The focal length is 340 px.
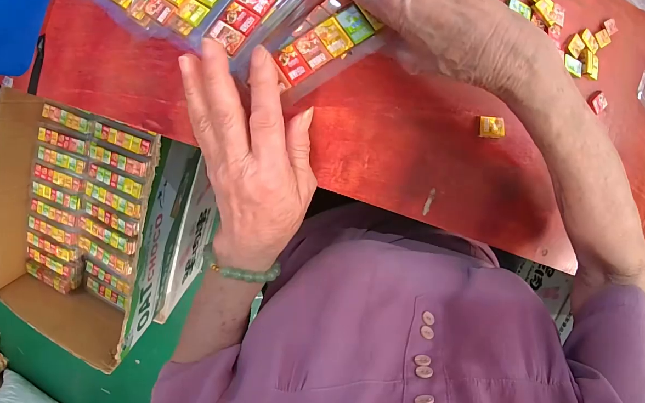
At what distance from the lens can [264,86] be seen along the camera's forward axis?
0.629 feet

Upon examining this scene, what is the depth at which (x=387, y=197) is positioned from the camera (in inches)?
11.02

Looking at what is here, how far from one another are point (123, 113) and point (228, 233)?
14.6 centimetres

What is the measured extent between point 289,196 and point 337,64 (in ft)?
0.316

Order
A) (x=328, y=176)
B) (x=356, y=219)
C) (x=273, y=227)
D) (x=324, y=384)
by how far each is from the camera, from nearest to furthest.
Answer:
(x=324, y=384) < (x=273, y=227) < (x=328, y=176) < (x=356, y=219)

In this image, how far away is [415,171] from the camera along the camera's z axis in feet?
0.904

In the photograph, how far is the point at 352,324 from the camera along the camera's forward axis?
0.804 feet

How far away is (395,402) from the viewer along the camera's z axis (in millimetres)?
186

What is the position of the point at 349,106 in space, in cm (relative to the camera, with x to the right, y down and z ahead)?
(2.2, -7.5, 26.4)

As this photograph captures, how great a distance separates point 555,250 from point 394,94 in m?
0.238

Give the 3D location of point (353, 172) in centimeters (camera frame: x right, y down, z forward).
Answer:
(2.5, -2.4, 27.4)

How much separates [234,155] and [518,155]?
244 millimetres

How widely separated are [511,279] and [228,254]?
0.254 meters

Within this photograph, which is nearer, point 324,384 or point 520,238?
point 324,384

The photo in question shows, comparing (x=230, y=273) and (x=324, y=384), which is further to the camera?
(x=230, y=273)

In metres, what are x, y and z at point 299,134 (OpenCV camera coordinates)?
(-0.016, -0.047, 0.235)

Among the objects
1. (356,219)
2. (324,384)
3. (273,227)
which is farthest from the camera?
(356,219)

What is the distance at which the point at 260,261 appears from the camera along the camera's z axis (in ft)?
0.873

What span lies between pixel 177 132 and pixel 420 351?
26.4 centimetres

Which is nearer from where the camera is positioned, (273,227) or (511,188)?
(273,227)

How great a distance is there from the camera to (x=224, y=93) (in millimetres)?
188

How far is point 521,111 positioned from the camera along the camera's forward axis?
0.560 feet

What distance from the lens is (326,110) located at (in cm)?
26.4
